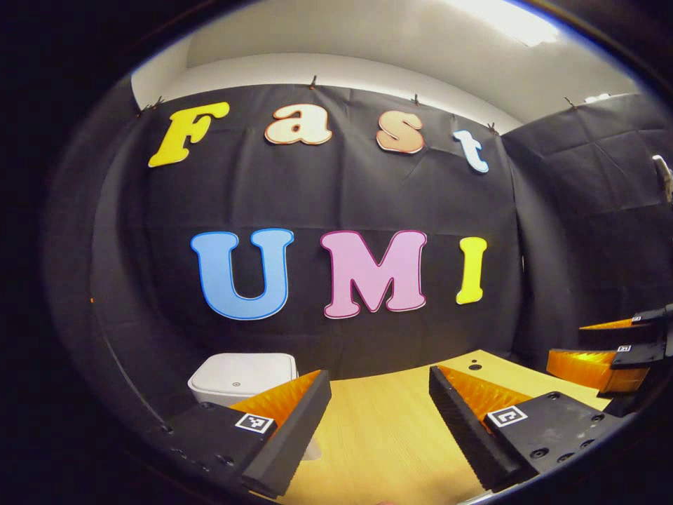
Of the two, the spot at pixel (383, 305) and the spot at pixel (508, 161), which is closest to the camera?

the spot at pixel (383, 305)

Estimate the distance between the camera and the spot at pixel (435, 348).

around 76.2 cm

Distance of the spot at pixel (435, 195) from the lens?

around 75.7 cm

How far is the spot at pixel (407, 320) from where the picture was taken?

around 73.7 cm

distance camera the spot at pixel (289, 296)

around 68.0 cm

distance from camera to the spot at pixel (359, 164)?

around 71.9 cm

